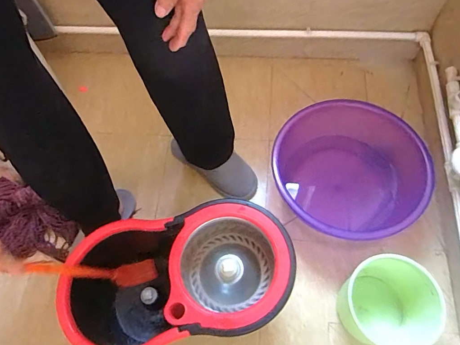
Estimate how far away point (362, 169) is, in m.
0.812
